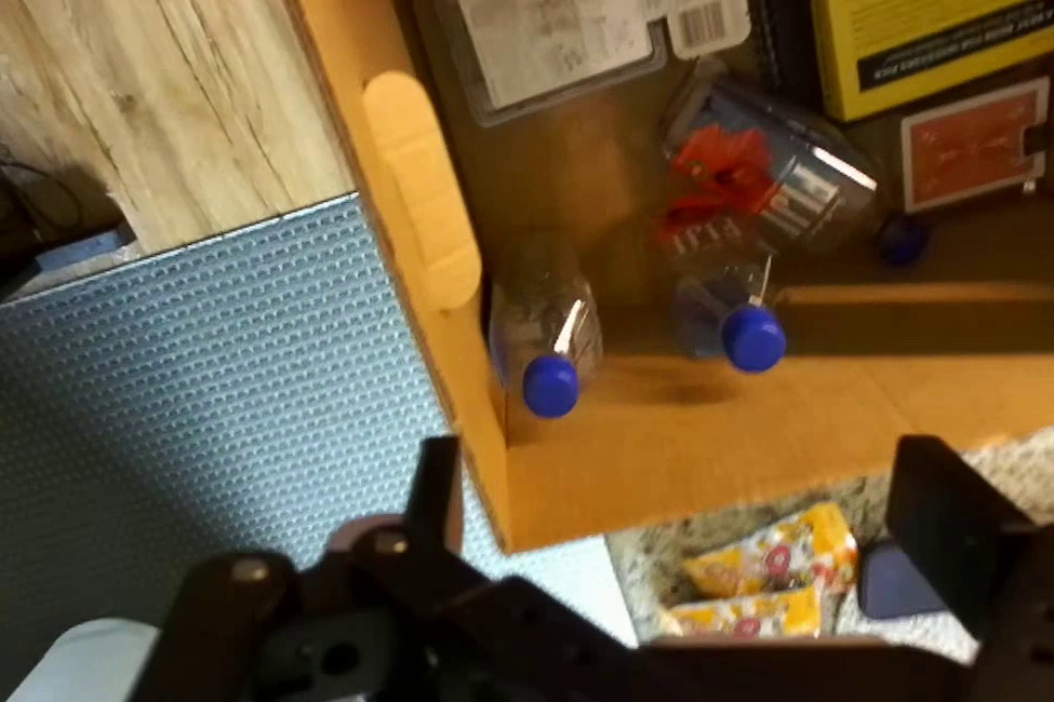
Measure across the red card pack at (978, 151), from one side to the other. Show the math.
Actual size ≈ 6.7 cm
Opposite edges: (965, 98), (989, 191)
Apparent size = √((989 - 965)² + (191 - 98)²) = 96 px
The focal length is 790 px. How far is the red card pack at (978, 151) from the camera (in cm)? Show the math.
Depth = focal length · actual size / apparent size = 790 · 6.7 / 96 = 55.1 cm
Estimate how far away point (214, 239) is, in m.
1.416
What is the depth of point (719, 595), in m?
0.569
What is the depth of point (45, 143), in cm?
133.5
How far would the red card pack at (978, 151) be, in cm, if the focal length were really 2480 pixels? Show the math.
Depth = focal length · actual size / apparent size = 2480 · 6.7 / 96 = 173.1 cm
